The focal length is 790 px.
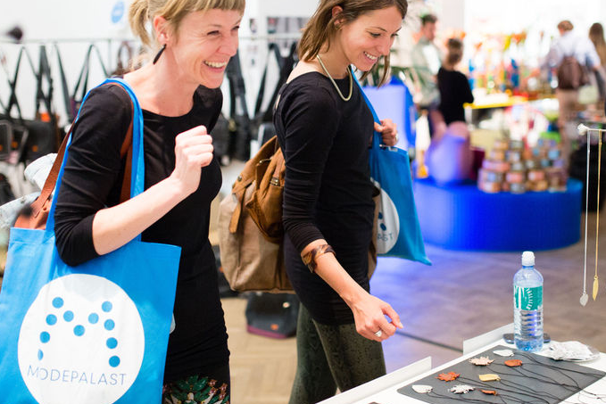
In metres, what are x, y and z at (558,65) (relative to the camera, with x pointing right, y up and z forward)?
(2.82, 1.51, 8.68)

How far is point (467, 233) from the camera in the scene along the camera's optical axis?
632 cm

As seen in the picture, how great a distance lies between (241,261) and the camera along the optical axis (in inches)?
85.1

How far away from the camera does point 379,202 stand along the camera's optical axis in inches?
87.0

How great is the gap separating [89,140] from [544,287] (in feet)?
14.1

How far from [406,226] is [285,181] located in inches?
21.3

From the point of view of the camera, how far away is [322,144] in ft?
5.82

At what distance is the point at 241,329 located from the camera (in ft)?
14.9

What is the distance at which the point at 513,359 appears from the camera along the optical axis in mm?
1917

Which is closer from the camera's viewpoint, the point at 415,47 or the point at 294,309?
the point at 294,309

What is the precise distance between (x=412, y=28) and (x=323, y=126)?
21.3ft

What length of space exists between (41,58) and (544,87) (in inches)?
246

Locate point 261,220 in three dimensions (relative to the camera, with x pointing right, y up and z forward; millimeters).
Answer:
(-109, -48, 2065)

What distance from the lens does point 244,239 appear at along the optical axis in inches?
84.9

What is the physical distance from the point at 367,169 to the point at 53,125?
3.32 metres

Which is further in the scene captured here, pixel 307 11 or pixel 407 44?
pixel 407 44

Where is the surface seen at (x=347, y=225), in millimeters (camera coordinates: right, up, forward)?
(110, -57, 1956)

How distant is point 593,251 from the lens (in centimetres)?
615

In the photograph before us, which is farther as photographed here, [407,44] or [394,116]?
[407,44]

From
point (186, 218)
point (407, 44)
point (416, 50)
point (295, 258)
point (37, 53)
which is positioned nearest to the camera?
point (186, 218)

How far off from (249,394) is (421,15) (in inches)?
186

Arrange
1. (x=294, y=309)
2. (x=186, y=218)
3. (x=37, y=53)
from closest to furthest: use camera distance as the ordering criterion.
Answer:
(x=186, y=218), (x=294, y=309), (x=37, y=53)

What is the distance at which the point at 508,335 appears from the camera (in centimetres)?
212
